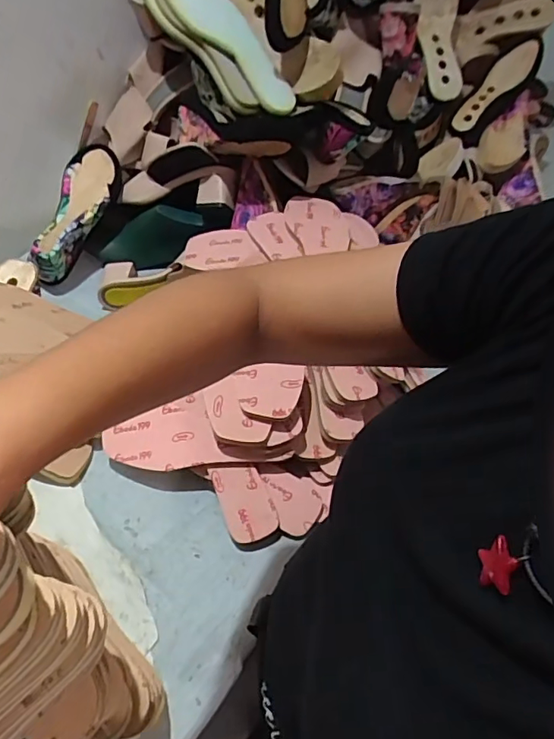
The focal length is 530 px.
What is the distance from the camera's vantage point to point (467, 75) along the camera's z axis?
103.7cm

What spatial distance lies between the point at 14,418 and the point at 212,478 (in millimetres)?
439

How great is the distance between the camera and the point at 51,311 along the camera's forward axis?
0.726m

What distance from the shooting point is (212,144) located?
2.486 ft

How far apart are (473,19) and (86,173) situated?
833 mm

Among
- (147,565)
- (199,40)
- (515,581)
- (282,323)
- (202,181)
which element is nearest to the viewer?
(515,581)

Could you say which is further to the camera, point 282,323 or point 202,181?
point 202,181

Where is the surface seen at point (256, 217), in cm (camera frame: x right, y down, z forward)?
(-3.0, -21.6, 75.7)

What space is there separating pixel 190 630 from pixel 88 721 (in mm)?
212

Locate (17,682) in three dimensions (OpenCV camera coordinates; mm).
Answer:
(-144, 174, 293)

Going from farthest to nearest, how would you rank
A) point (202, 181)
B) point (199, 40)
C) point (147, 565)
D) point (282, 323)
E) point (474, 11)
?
point (474, 11)
point (202, 181)
point (199, 40)
point (147, 565)
point (282, 323)

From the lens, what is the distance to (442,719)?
20.0 centimetres

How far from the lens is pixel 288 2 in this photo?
75.1 cm

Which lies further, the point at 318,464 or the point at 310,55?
the point at 310,55

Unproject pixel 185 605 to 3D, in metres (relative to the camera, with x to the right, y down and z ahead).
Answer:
(-0.099, 0.255, 0.570)

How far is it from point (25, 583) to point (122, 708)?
0.579 feet

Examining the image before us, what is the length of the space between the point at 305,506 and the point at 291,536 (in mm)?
38

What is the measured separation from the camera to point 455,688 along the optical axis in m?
0.200

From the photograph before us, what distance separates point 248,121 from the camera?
0.757 meters

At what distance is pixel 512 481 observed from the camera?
0.213m

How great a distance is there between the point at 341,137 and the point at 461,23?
1.785ft

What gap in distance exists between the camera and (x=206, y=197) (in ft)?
2.616

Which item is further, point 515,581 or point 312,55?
point 312,55
